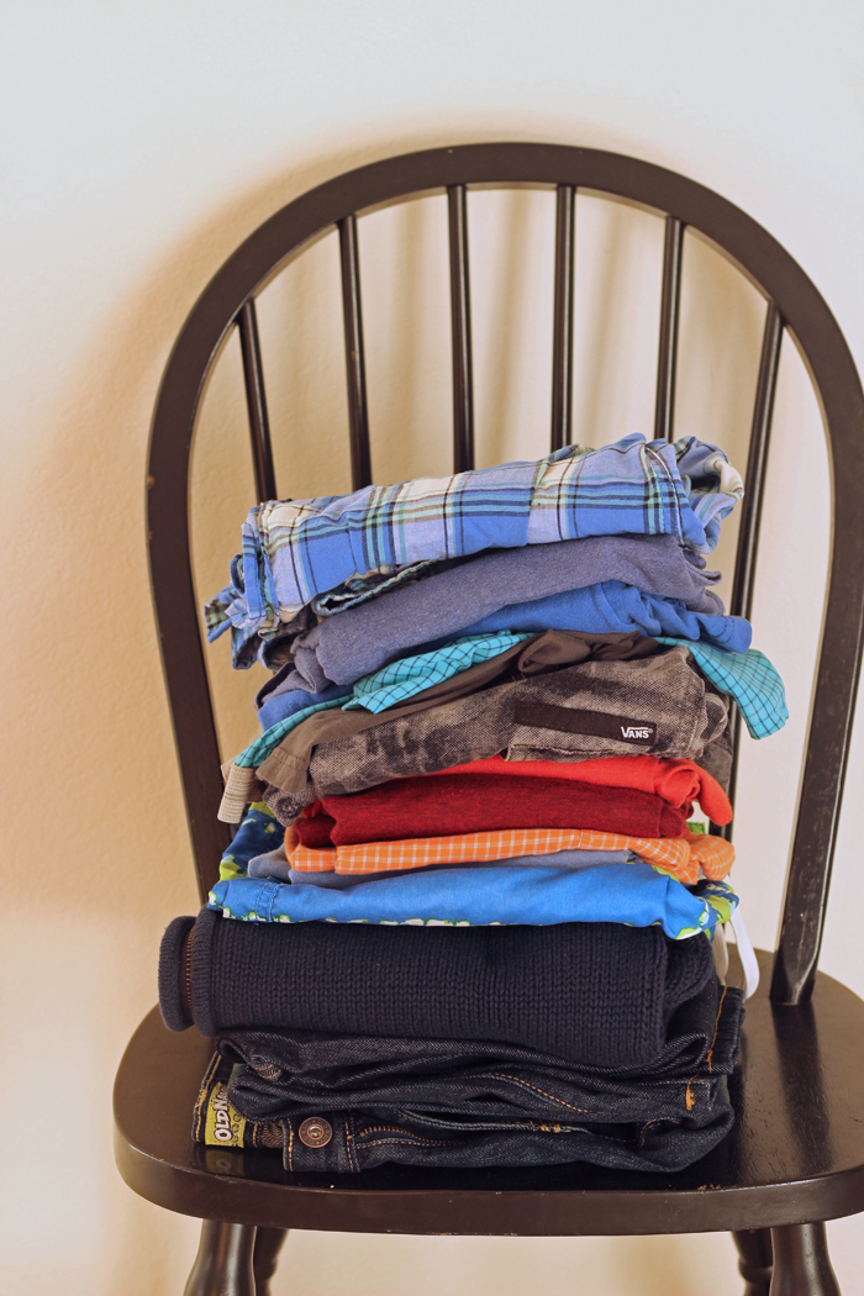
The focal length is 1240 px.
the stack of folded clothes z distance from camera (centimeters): 62.0
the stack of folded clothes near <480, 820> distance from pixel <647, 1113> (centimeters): 15.9
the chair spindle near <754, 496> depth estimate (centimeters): 79.1
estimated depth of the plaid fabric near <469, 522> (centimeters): 62.0
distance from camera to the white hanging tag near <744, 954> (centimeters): 67.2
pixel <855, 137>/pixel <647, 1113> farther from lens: pixel <855, 137>
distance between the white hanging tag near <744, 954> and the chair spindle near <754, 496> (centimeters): 28.9
